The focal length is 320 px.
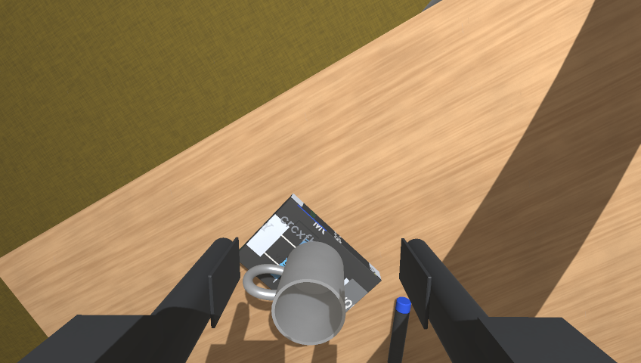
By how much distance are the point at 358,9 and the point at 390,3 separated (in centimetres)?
10.8

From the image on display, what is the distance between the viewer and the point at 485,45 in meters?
0.328

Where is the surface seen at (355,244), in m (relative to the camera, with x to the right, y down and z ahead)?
(0.042, 0.075, 0.381)

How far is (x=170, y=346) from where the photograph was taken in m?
0.081

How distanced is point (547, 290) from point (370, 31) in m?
0.940

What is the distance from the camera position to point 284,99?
349 mm

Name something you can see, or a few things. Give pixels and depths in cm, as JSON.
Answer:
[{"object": "box", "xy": [300, 231], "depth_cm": 35.8}, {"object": "marker", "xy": [399, 330], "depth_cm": 38.4}, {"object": "mug", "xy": [305, 301], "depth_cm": 35.3}]

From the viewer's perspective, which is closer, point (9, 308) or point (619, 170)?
point (619, 170)

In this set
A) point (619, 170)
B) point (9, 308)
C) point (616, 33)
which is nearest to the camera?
point (616, 33)

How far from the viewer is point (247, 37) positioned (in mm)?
1090

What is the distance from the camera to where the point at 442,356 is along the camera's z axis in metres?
0.409

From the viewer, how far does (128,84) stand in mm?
1144

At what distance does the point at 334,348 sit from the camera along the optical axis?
414 millimetres

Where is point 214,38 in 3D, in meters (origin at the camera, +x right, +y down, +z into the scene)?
(-0.367, -0.493, 1.096)

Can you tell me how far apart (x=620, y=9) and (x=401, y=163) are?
25.8cm

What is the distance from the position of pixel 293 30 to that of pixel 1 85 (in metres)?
1.101

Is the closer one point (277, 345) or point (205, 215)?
point (205, 215)

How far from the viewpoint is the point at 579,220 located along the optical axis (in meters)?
0.362
